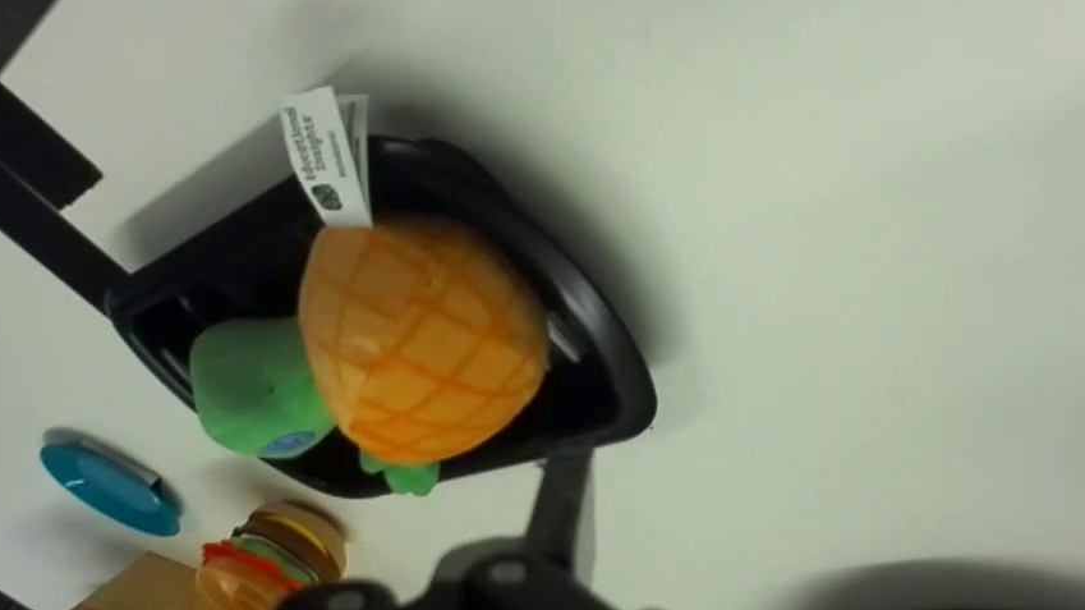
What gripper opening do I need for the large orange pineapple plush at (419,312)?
~0.076 m

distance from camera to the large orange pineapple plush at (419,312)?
~0.286 m

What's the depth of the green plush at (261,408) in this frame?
~0.380 m

